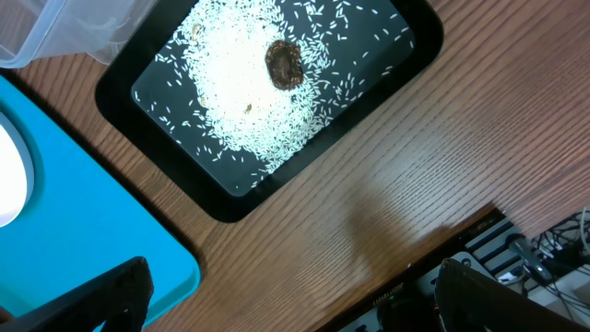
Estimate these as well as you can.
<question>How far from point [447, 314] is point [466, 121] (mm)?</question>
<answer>255 mm</answer>
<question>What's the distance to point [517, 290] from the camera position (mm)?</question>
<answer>332 mm</answer>
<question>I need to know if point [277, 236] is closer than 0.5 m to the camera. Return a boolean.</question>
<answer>true</answer>
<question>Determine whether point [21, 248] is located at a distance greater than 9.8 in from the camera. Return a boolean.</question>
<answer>true</answer>
